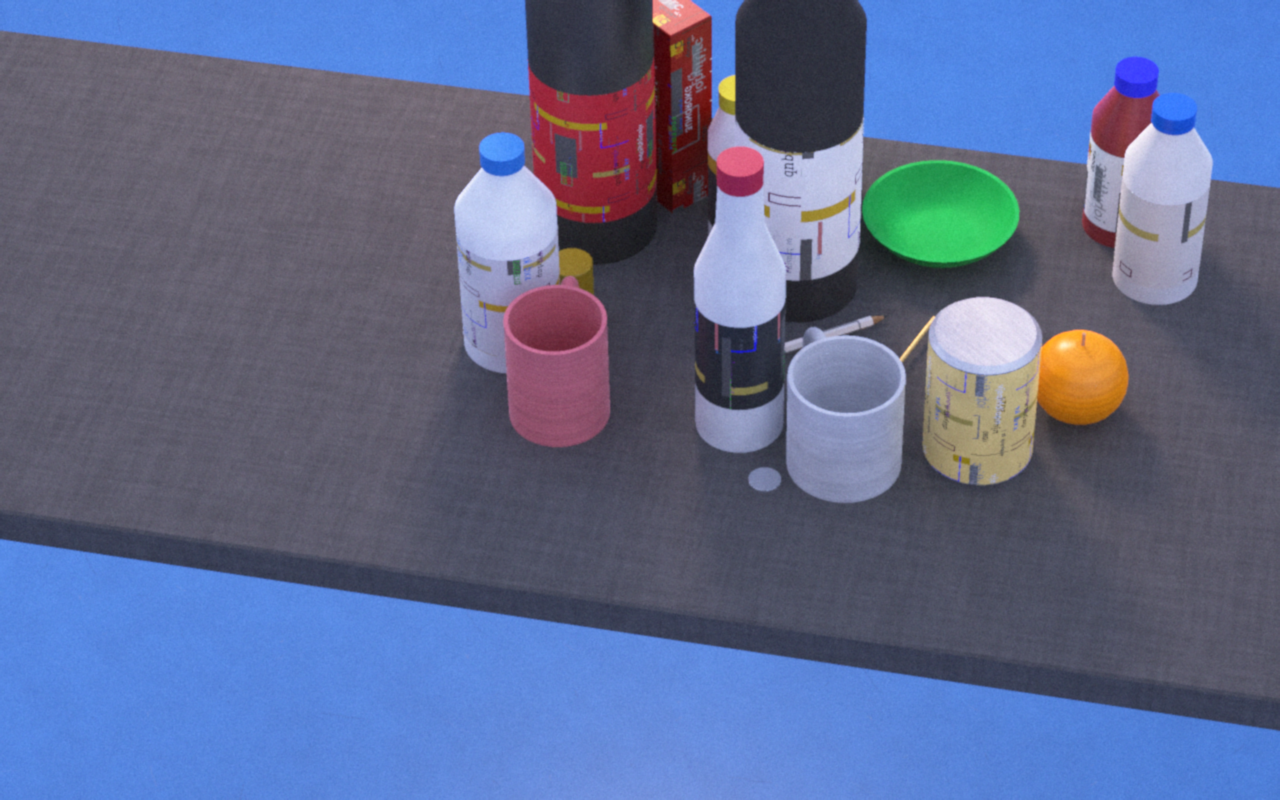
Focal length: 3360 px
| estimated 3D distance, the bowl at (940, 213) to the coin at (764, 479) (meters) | 0.30 |
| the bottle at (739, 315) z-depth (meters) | 2.19 |
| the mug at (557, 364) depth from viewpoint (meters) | 2.23 |
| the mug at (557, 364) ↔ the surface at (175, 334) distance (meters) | 0.31 |
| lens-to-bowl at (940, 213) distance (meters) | 2.44 |
